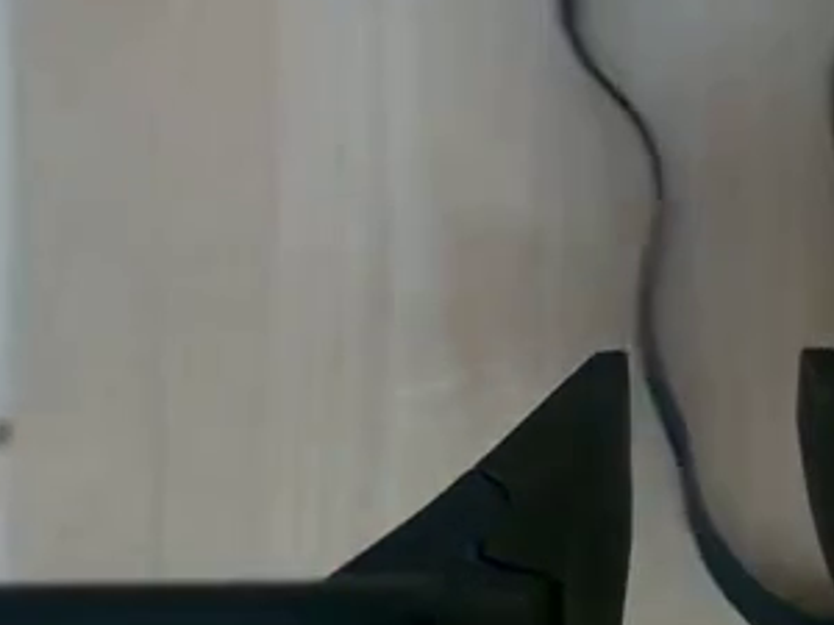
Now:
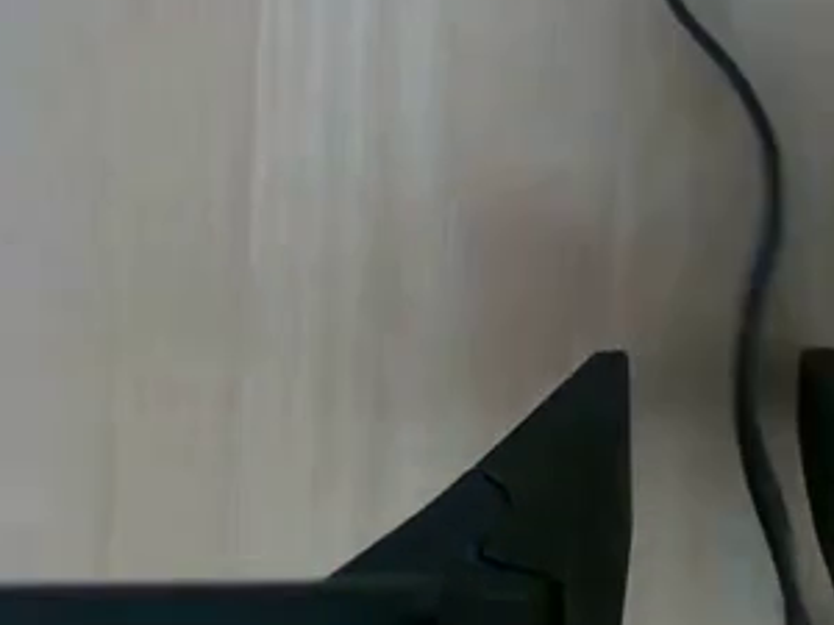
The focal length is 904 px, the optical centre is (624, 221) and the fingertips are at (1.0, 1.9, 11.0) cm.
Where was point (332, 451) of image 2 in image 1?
[344, 412]
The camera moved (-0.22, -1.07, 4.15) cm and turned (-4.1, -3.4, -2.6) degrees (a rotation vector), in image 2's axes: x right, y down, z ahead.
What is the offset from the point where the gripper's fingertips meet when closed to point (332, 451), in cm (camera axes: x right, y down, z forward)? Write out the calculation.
Match in image 1: (344, 412)
Lens distortion: small
With the camera's turn undone = (344, 412) rotated by (4.1, 3.4, 2.6) degrees = (398, 331)
Disparity in y = 331 - 451 = -120 px
Pixels from centre = 331 - 221 = 110 px
Depth = (focal length * move down - pixels from centre * move ahead) / disparity = (904 * (-1.07) - 110 * 4.15) / (-120) = (-967.28 - 456.5) / (-120) = -1423.78 / (-120) = 11.9 cm
Right of the camera = (x - centre x) * depth / focal length = (332 - 624) * 11.9 / 904 = -3.8 cm
Down from the camera = (y - centre y) * depth / focal length = (451 - 221) * 11.9 / 904 = 3.0 cm
From the fingertips = (right, down, depth) - fingertips = (-3.8, 3.0, 11.9) - (1.0, 1.9, 11.0) = (-4.8, 1.1, 0.9) cm
Between the fingers? maybe
